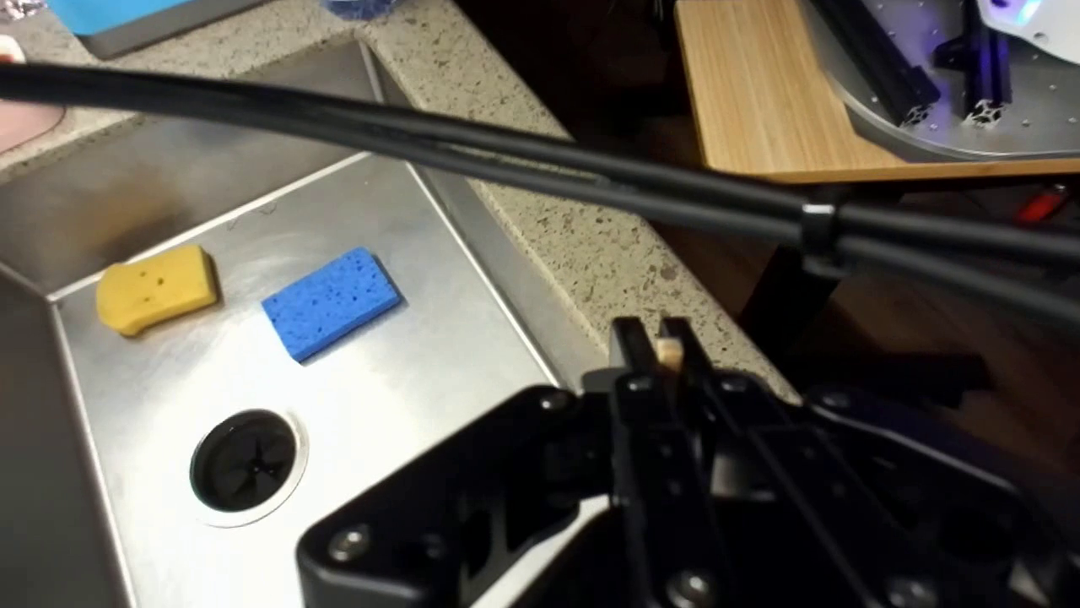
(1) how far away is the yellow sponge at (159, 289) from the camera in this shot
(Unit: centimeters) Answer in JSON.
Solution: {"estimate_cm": 59.1}
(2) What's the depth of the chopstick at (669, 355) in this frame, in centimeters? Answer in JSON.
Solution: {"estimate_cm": 15.6}
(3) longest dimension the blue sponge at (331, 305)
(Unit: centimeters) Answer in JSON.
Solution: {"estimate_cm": 11.3}
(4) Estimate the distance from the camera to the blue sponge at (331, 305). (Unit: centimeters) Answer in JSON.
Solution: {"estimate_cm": 58.3}
